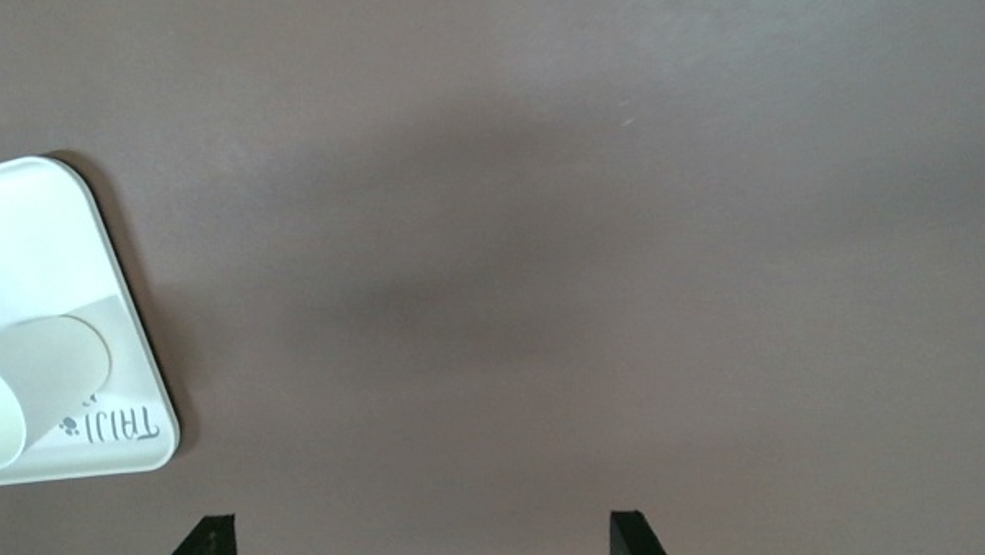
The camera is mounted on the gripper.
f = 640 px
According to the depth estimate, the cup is 34.8 cm from the camera.
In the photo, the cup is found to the left of the gripper.
